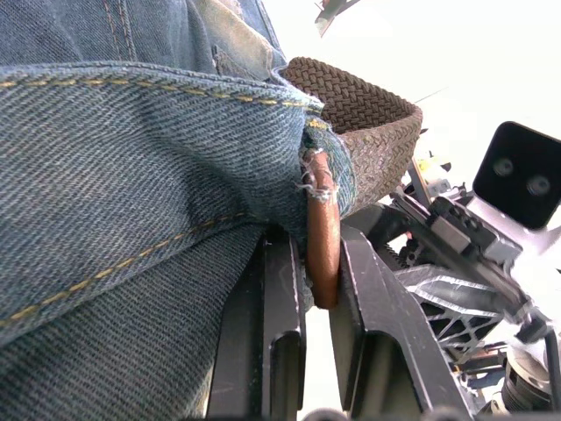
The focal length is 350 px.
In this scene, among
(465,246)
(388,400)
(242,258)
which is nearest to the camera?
(388,400)

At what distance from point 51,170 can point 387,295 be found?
7.0cm

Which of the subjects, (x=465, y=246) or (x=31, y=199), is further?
(x=465, y=246)

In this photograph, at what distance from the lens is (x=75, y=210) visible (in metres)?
0.07

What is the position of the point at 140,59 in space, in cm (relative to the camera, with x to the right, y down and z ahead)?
(-6.5, -7.0, 16.1)

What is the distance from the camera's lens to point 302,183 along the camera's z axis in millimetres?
80

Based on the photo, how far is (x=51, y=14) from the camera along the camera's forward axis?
12.5 centimetres

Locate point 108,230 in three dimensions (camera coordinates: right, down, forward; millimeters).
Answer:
(-38, 5, 76)

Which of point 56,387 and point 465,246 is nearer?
point 56,387

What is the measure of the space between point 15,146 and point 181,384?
0.194 ft

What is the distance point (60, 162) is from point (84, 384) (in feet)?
0.15

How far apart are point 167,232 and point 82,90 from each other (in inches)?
1.41

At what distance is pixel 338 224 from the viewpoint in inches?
2.99

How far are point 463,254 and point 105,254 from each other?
0.13 metres

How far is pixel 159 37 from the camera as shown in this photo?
0.577 feet

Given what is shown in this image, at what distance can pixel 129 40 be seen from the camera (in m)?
0.16

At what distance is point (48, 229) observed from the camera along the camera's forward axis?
0.225ft

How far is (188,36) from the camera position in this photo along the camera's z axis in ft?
0.67

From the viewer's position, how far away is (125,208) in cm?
7.8

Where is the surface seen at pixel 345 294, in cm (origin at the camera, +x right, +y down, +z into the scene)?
(1.3, 1.7, 6.9)

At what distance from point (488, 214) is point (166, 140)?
0.465 ft

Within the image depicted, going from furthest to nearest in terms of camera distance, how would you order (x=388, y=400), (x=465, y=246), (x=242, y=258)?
(x=465, y=246)
(x=242, y=258)
(x=388, y=400)
